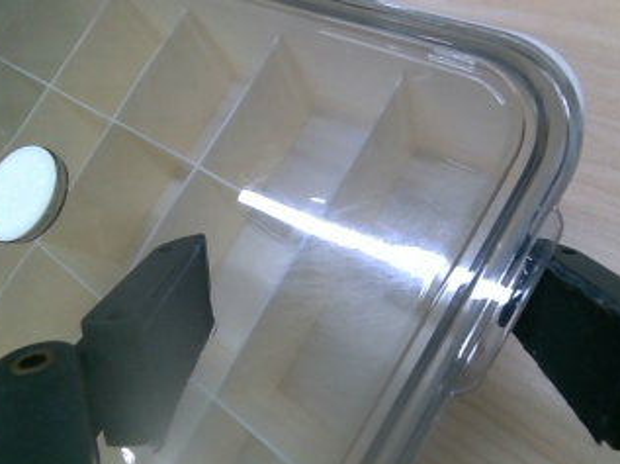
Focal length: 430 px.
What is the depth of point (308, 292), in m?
0.161
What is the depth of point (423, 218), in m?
0.180
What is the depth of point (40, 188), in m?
0.141
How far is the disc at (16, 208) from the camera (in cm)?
14.5
